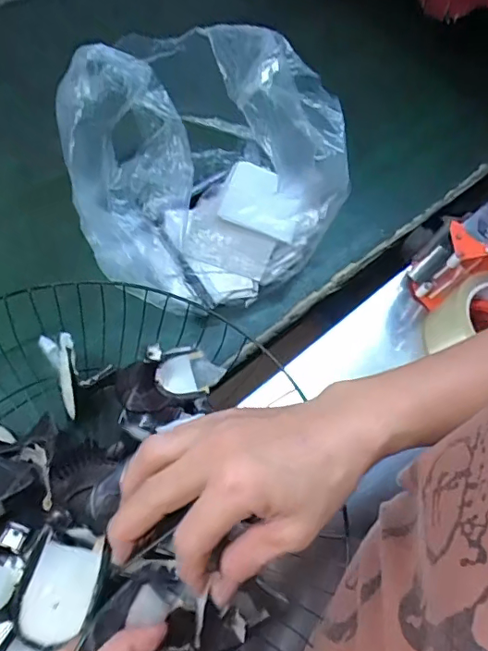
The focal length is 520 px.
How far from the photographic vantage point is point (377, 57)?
804mm

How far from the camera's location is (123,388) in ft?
1.38

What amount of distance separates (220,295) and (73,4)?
0.46 meters

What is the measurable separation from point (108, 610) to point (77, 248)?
0.33 m

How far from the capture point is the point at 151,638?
10.42 inches

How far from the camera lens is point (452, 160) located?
0.74 meters

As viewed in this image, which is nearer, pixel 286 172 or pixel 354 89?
pixel 286 172

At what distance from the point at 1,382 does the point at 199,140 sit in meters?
0.34

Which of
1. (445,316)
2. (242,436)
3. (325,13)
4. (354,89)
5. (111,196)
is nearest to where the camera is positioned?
(242,436)

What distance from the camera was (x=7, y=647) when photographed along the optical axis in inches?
12.04

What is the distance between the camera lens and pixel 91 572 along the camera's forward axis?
320 mm

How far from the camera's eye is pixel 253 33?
0.42 meters

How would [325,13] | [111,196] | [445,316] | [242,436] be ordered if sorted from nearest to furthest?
1. [242,436]
2. [111,196]
3. [445,316]
4. [325,13]

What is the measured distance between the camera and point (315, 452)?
274 millimetres

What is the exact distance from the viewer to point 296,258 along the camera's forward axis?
0.56 metres

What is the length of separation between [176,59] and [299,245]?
0.731 ft

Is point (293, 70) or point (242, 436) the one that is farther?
point (293, 70)

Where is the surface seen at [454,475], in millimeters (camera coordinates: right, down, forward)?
(89, 64, 220)

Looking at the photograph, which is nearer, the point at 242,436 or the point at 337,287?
the point at 242,436

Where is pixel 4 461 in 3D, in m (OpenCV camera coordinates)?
(-0.162, 0.092, 0.349)

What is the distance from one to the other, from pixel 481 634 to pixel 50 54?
2.227ft

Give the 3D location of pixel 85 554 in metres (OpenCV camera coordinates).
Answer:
(-0.098, 0.141, 0.320)

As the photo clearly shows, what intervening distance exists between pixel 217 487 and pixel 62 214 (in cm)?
36.8
